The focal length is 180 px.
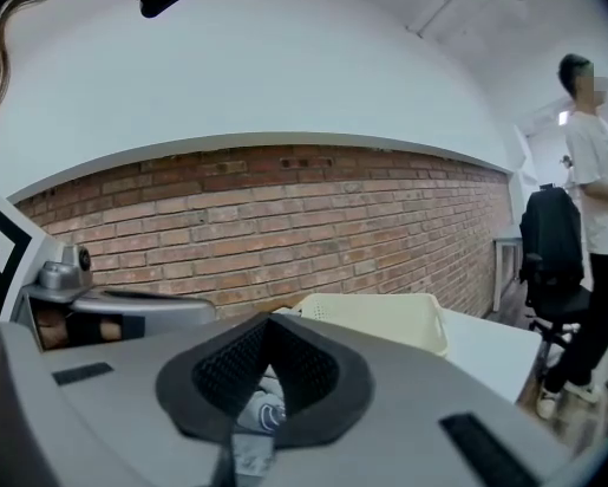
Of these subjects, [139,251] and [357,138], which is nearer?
[139,251]

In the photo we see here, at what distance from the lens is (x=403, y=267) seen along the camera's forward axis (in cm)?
86.4

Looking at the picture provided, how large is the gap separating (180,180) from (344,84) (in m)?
0.782

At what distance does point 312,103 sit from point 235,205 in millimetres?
475

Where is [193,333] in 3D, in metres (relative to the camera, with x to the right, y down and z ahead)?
(-0.050, 0.044, 0.069)

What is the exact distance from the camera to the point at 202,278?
0.559 meters

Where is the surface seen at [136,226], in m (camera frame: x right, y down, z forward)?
(-0.594, -0.051, 0.469)

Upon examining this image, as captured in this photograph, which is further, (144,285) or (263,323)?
(144,285)

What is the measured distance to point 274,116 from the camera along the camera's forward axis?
1.635ft

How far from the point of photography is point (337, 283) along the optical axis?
73.4 centimetres

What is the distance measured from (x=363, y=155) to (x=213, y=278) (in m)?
0.839

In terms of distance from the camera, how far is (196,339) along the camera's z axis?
6.5 cm

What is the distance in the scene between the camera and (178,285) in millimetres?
529

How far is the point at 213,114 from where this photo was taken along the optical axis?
1.401 ft

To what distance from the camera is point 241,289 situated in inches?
23.87

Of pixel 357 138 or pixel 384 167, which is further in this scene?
pixel 384 167

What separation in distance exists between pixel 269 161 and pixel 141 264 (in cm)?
62.1

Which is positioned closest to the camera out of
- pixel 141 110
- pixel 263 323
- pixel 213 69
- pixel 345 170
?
pixel 263 323

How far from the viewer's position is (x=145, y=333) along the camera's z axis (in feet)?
0.265

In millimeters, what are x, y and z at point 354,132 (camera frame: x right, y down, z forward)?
(205, -415, 606)

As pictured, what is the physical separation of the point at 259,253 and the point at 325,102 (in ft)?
2.058

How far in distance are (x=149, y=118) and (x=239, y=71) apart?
0.360 meters

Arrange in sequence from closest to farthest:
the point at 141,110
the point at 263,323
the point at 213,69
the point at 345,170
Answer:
the point at 263,323
the point at 141,110
the point at 213,69
the point at 345,170
